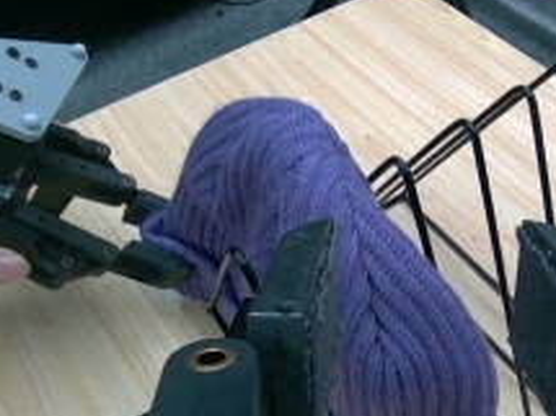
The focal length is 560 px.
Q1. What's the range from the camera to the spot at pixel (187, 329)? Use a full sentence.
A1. In this image, the depth of the spot at pixel (187, 329) is roughly 0.361 m.

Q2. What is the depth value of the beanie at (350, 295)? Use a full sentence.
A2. The range from the camera to the beanie at (350, 295) is 0.180 m.

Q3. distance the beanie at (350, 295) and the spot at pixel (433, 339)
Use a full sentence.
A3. The straight-line distance between the beanie at (350, 295) and the spot at pixel (433, 339) is 0.031 m.

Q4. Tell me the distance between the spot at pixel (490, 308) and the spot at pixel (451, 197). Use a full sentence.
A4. The straight-line distance between the spot at pixel (490, 308) and the spot at pixel (451, 197) is 0.094 m.

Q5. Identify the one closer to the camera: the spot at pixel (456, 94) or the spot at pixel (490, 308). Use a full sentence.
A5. Of the spot at pixel (456, 94) and the spot at pixel (490, 308), nearest the camera position is the spot at pixel (490, 308).

